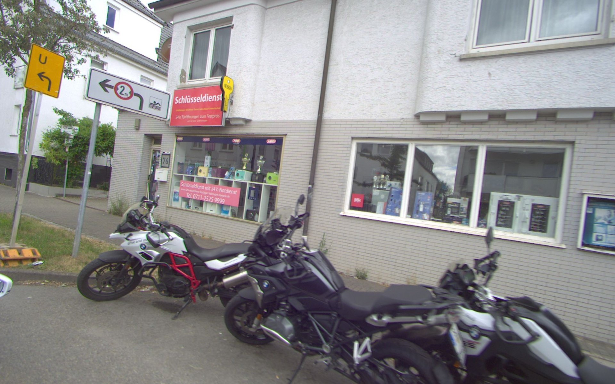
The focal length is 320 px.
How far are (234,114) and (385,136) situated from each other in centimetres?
381

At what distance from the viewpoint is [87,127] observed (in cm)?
1420

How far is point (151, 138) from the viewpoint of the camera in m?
10.1

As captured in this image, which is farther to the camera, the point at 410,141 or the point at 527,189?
the point at 527,189

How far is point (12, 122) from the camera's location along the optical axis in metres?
15.2

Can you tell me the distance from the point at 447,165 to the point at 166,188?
806cm

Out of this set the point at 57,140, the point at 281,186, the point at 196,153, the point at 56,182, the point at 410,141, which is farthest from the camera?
the point at 56,182

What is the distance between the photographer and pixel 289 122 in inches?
281

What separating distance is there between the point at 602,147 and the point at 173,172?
9.35m

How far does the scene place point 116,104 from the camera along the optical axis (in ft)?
16.9

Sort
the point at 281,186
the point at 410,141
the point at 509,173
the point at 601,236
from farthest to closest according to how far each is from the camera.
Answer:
the point at 509,173 → the point at 281,186 → the point at 410,141 → the point at 601,236

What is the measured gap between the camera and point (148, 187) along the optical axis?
1008 cm

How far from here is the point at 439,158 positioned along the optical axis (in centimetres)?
887

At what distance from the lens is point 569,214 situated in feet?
15.1

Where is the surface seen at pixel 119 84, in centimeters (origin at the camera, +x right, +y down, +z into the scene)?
(-310, -183, 516)

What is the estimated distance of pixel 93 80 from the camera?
4941mm

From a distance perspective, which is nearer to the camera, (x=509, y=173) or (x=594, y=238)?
(x=594, y=238)

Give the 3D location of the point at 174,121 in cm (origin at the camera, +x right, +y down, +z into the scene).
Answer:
(-370, -210, 871)

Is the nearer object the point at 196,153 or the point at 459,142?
the point at 459,142

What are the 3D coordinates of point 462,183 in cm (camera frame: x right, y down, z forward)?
(406, -44, 837)

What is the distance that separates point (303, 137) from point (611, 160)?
16.7 feet

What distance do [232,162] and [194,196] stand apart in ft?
10.1

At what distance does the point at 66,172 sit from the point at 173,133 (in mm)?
7670
